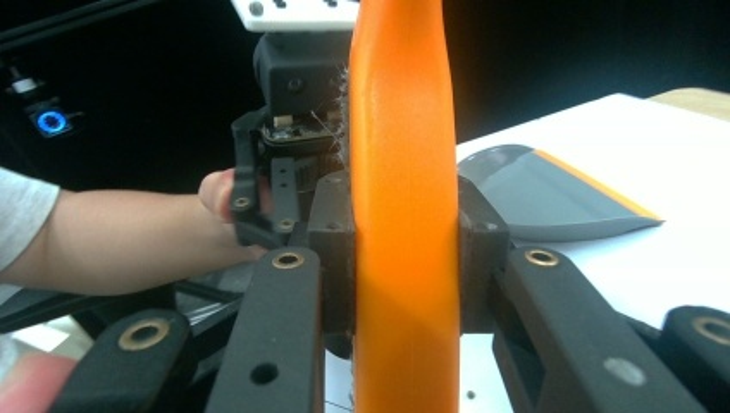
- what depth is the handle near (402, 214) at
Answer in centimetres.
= 7.3
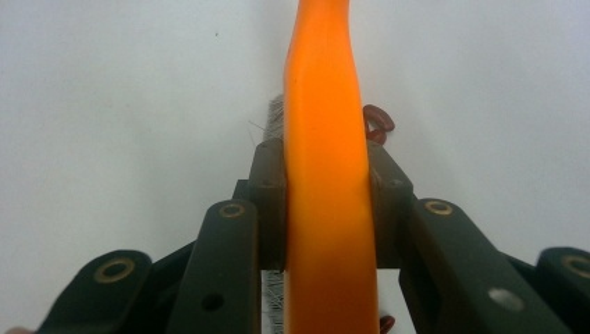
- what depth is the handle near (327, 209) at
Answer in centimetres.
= 7.6
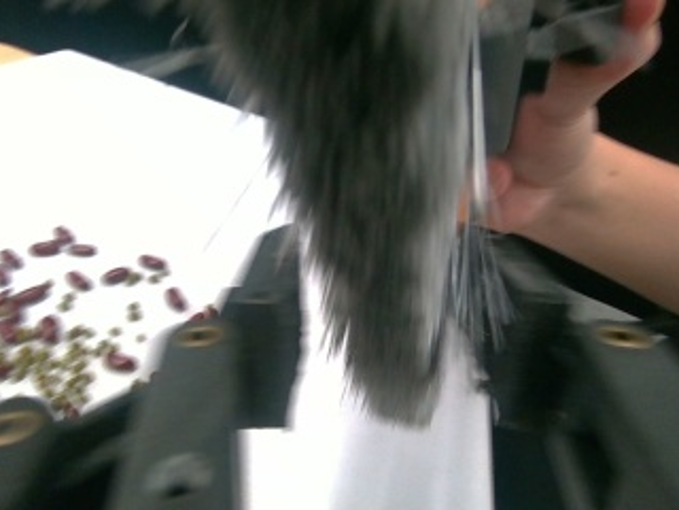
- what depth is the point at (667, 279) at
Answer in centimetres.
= 25.2
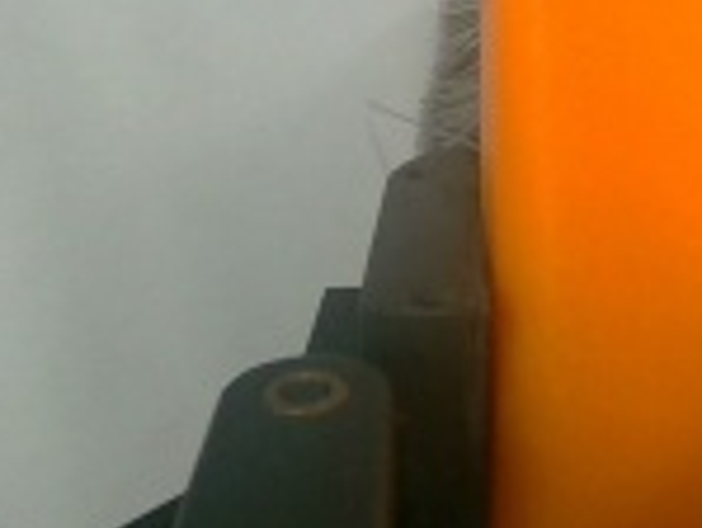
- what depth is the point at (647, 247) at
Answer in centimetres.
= 7.3
